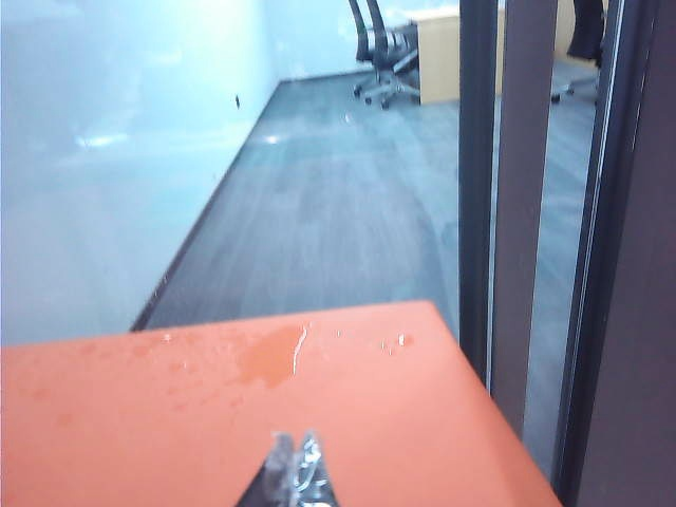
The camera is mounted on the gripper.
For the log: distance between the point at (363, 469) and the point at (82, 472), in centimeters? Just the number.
20.5
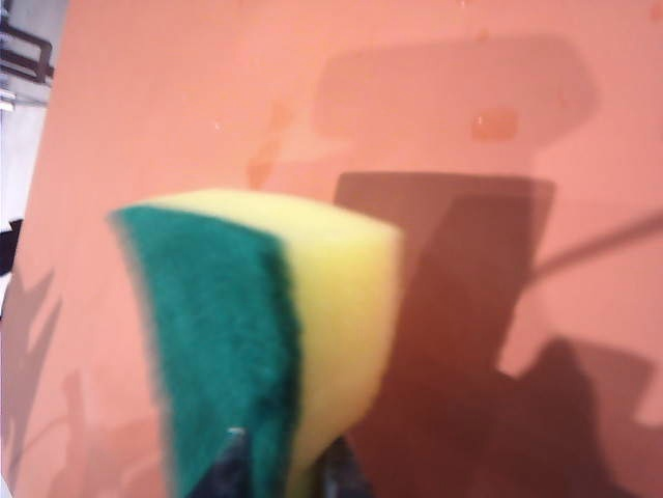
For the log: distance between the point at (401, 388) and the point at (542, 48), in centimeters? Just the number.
10.3
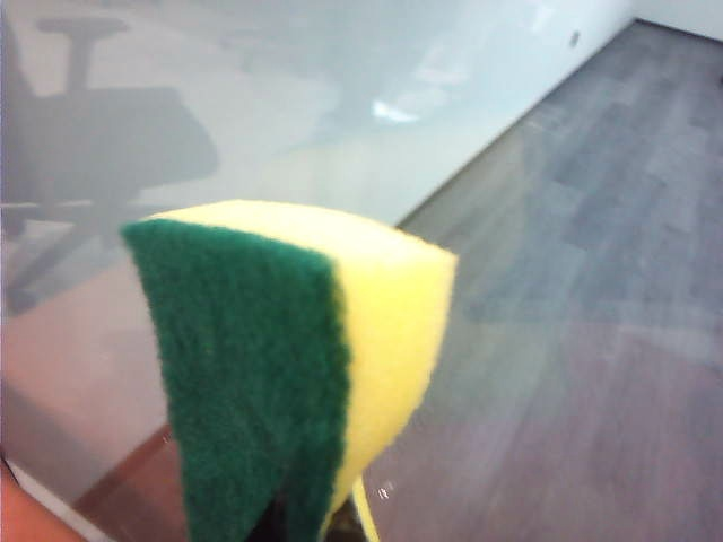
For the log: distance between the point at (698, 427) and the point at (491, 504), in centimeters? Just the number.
64.3
